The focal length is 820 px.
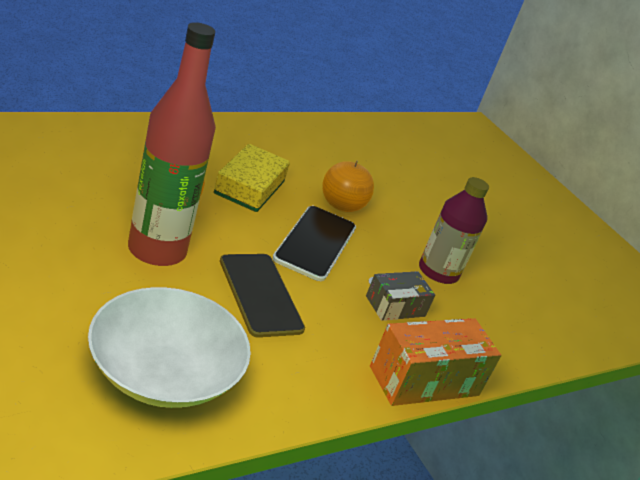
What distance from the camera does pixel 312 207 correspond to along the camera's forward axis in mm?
1212

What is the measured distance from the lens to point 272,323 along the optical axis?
983mm

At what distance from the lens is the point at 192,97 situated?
2.988 feet

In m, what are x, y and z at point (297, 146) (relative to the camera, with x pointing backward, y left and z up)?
(-1.364, 0.037, 0.155)

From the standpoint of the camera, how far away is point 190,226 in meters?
1.015

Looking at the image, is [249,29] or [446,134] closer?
[446,134]

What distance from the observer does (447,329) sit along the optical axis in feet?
3.157

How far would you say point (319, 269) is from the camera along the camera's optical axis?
1095mm

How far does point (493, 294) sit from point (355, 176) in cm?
26.1

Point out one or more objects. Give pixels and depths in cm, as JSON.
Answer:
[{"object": "box", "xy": [400, 295], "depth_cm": 104.3}, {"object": "sponge", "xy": [251, 177], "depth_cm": 117.6}]

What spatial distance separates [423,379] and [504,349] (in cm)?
19.8

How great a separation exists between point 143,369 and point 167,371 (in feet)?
0.083

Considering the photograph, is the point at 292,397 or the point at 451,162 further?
the point at 451,162

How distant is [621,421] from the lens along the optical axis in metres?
1.453

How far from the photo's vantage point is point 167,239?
100.1 centimetres

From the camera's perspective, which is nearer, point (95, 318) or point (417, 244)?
point (95, 318)

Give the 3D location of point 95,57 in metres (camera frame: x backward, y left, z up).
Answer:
(-3.157, 0.861, 0.700)

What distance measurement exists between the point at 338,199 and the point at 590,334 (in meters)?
0.406
